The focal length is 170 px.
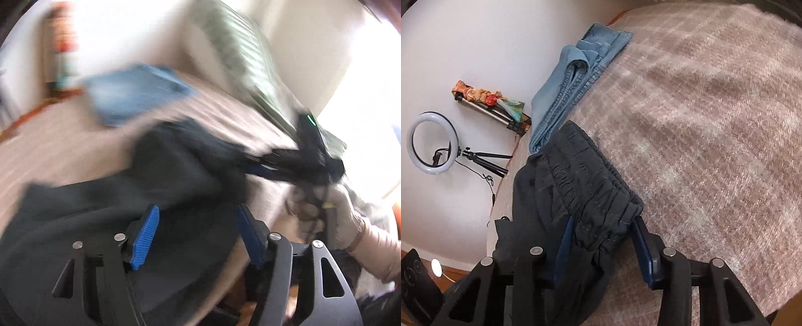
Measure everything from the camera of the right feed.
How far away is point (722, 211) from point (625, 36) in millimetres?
293

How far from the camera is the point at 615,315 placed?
9.8 cm

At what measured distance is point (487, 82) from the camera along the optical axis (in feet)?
1.390

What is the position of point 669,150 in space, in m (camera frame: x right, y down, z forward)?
(0.052, -0.010, 0.123)

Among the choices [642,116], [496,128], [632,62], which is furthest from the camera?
[496,128]

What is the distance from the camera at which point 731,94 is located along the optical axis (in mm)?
93

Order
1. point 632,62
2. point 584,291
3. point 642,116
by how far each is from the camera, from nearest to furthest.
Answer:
point 584,291, point 642,116, point 632,62

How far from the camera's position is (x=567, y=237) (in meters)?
0.088

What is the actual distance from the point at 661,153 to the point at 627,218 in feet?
0.186

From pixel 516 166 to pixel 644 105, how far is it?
43.8 centimetres

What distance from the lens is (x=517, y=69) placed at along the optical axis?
44.1 centimetres

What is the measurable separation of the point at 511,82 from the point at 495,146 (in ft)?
0.884

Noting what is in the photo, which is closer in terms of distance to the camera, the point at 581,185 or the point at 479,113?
the point at 581,185

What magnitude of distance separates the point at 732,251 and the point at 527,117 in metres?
0.596

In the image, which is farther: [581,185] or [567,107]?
[567,107]

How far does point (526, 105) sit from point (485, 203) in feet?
2.016

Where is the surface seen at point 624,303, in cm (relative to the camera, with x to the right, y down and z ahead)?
(1.8, 10.9, 9.9)

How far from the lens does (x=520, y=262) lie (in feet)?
0.197

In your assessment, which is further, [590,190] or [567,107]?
[567,107]

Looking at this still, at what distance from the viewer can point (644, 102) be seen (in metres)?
0.162

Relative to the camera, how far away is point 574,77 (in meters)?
0.250

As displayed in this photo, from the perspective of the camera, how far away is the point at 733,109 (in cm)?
9.0

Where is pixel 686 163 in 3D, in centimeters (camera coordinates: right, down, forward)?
(5.9, -0.1, 10.9)
